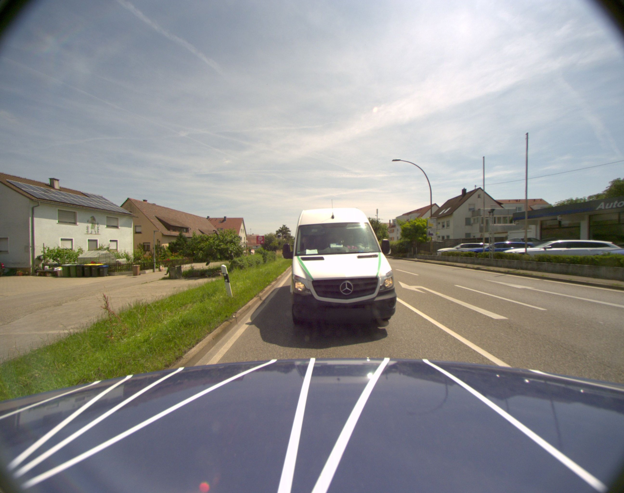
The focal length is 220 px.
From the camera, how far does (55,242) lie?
20.8m

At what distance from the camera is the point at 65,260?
20.5 m

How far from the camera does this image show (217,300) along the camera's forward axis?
22.0ft

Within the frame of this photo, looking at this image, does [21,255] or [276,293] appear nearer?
[276,293]

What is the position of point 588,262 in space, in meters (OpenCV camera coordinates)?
(10.82, 0.54, 8.60)

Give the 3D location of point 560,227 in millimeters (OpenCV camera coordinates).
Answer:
(22541, -1966, 20005)

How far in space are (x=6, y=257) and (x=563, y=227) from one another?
162 feet

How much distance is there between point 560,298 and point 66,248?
35.1 meters

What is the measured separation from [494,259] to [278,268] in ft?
44.1

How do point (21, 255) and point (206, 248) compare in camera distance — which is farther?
point (21, 255)

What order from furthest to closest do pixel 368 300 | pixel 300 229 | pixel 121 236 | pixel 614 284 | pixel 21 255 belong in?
pixel 121 236 → pixel 21 255 → pixel 614 284 → pixel 300 229 → pixel 368 300

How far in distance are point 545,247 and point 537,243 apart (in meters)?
9.90

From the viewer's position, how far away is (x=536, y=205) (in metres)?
59.5

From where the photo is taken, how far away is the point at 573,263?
9096 mm

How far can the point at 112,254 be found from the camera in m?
22.1

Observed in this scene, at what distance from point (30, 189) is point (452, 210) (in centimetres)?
5663

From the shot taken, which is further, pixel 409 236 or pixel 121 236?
pixel 121 236

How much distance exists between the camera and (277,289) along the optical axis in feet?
28.9

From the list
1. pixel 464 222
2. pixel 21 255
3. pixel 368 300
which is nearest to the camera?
pixel 368 300

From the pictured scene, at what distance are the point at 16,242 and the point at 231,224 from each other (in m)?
52.5

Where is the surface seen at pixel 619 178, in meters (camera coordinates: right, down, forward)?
(46.45, -10.73, 33.29)

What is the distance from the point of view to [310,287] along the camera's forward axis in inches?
141

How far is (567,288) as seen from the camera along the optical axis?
758cm
